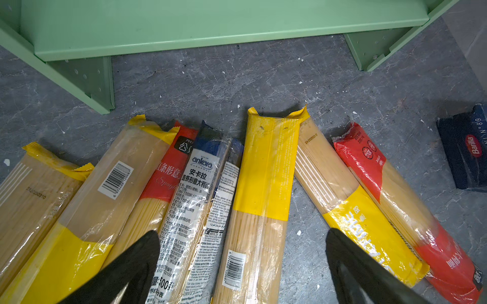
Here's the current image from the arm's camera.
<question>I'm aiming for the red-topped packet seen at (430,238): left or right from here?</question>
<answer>right</answer>
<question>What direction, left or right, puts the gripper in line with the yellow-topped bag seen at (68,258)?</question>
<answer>left</answer>
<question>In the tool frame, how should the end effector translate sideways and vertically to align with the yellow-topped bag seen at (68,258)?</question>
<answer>19 centimetres to the left; 10 centimetres down</answer>
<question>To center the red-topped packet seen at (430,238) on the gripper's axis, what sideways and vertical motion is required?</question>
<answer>28 centimetres to the right; 14 centimetres down</answer>
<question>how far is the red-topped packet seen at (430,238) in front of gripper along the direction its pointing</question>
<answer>10 centimetres</answer>
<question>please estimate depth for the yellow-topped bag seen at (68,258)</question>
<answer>18 centimetres</answer>
